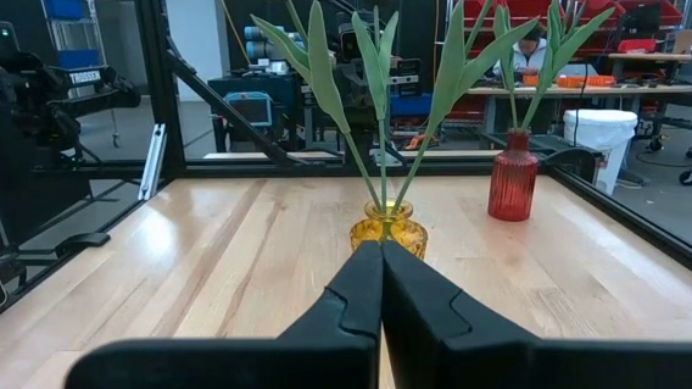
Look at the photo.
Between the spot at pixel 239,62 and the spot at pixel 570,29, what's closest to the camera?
the spot at pixel 570,29
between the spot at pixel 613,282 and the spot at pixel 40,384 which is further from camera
the spot at pixel 613,282
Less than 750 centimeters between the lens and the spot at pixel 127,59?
yes
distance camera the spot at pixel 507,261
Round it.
about 46 centimeters
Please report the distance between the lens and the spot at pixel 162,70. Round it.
about 70 centimeters
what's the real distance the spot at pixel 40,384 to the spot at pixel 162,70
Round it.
about 55 centimeters
